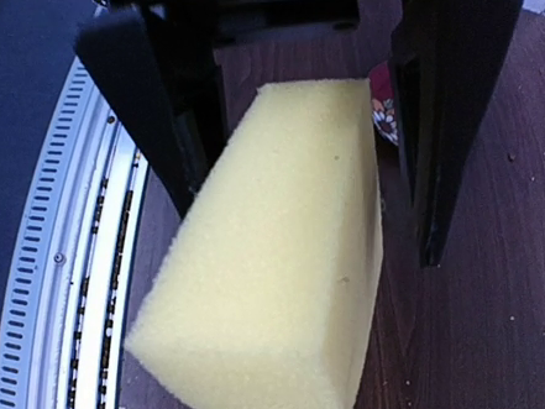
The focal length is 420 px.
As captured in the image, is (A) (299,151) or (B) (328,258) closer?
(B) (328,258)

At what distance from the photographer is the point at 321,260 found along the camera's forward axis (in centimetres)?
6.2

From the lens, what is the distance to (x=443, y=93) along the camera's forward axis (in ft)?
0.278

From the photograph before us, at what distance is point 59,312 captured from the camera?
1.173 feet

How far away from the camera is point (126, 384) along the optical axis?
34.3cm

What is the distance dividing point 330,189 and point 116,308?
0.349 meters

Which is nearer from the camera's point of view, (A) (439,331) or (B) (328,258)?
(B) (328,258)

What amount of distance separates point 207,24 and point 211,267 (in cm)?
8.3

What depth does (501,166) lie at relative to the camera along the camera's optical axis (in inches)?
19.45

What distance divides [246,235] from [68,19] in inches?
22.66

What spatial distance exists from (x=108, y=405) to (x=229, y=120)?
0.325m

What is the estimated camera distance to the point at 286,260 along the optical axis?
63mm

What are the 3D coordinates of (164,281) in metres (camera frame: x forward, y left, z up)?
(0.065, 0.017, -0.012)

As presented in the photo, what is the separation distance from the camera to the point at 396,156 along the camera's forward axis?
18.67 inches

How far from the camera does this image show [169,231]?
40.6 cm

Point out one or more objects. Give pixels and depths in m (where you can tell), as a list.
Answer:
- yellow sponge [276, 274]: 0.061 m
- red patterned plate [384, 120]

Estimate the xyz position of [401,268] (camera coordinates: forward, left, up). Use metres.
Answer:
(0.421, -0.134, -0.067)

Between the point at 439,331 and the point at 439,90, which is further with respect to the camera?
the point at 439,331
